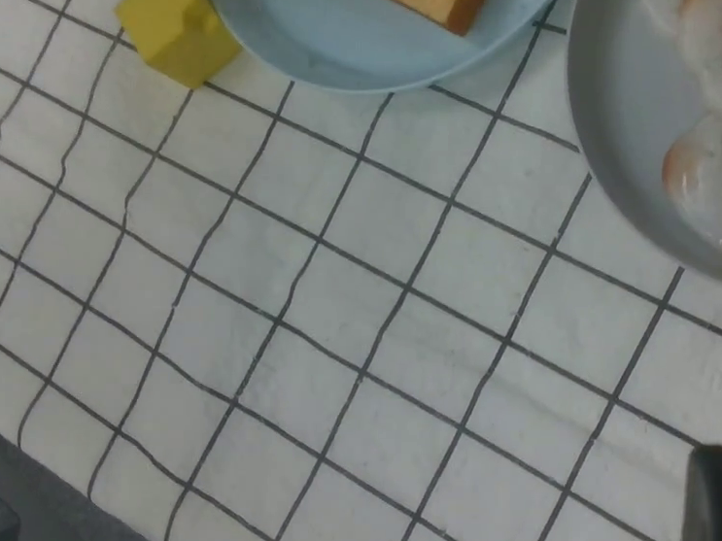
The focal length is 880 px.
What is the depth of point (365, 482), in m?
0.353
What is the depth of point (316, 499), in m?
0.359
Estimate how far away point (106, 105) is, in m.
0.426
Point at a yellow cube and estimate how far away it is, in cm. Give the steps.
Position in the image: (178, 22)
Edge pixels: (141, 57), (209, 1)
Span in the image = √((209 − 141)² + (57 − 1)²) = 88 px
Real span ≈ 3.8 cm
Distance from the camera = focal length × real span ÷ span in the image = 880 × 3.8 ÷ 88 = 38.0 cm
